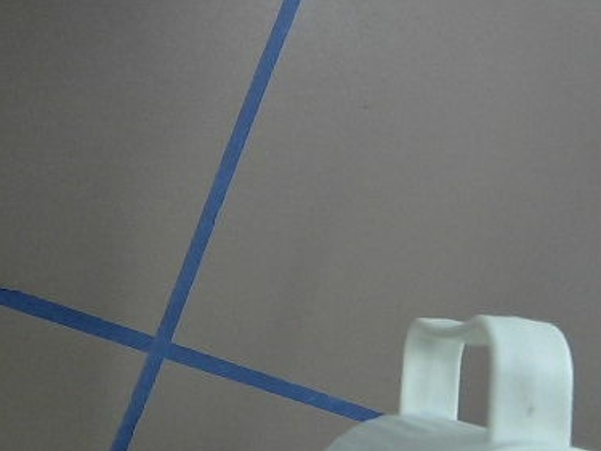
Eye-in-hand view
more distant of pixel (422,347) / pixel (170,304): pixel (170,304)
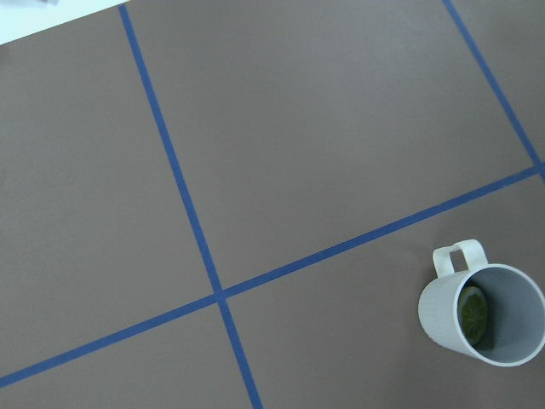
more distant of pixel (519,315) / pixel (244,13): pixel (244,13)
